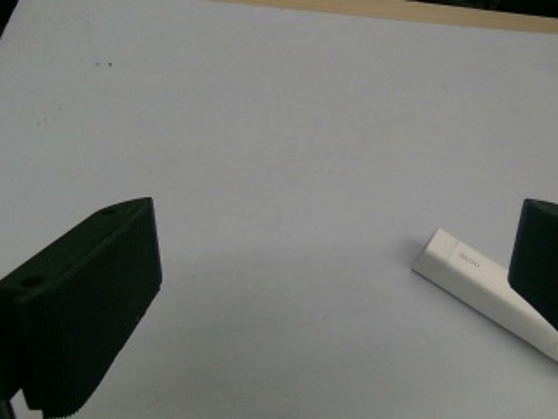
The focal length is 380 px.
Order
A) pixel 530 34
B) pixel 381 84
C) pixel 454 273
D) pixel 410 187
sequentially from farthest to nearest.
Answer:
pixel 530 34 > pixel 381 84 > pixel 410 187 > pixel 454 273

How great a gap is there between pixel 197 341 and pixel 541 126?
318 mm

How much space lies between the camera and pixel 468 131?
280 millimetres

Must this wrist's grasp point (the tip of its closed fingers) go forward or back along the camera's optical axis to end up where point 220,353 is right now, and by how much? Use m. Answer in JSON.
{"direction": "forward", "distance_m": 0.049}

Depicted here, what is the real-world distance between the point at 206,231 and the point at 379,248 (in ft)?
0.300

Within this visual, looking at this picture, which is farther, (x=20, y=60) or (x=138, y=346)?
(x=20, y=60)

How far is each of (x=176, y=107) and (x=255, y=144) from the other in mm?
57

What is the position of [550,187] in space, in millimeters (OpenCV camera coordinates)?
(194, -16, 254)

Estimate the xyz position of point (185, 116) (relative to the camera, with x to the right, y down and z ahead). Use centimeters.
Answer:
(-5.8, -5.9, 24.4)

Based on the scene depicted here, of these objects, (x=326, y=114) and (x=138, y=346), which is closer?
(x=138, y=346)

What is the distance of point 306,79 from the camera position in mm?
289

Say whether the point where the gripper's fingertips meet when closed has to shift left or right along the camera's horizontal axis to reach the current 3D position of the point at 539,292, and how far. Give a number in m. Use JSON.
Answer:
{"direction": "right", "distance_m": 0.042}

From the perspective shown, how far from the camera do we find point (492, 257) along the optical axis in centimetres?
20.9

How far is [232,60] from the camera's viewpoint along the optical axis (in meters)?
0.290

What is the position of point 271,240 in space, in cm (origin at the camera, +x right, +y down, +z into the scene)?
(-0.4, 1.6, 19.7)

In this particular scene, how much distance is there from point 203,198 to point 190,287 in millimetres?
52

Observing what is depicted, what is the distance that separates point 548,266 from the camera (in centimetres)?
8.1

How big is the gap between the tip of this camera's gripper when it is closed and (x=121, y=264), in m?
0.061

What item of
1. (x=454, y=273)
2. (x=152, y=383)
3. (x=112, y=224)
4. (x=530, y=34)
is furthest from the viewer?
(x=530, y=34)

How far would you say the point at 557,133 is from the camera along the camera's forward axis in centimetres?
29.9

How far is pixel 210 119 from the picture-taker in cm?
24.6

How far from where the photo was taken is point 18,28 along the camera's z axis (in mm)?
273

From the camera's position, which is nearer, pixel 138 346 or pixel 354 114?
pixel 138 346

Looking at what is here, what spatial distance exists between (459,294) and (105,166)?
0.646 feet

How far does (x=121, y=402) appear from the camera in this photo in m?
0.144

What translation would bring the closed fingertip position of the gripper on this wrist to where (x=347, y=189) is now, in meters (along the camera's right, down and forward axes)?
(0.022, -0.014, 0.115)

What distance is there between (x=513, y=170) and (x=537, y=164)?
1.06 inches
